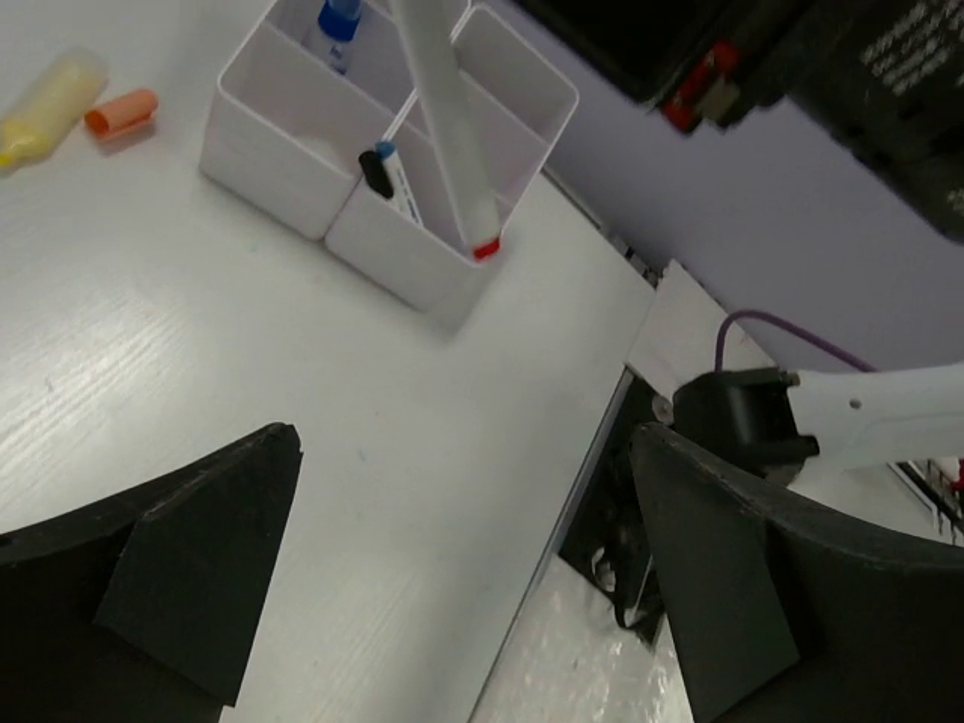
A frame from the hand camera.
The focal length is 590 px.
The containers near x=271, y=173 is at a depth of 0.363 metres.
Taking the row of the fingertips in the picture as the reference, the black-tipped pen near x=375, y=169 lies above it.
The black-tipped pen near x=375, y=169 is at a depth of 0.349 metres.
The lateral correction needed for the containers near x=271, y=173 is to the left.
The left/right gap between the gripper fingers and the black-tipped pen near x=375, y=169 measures 0.059 metres left.
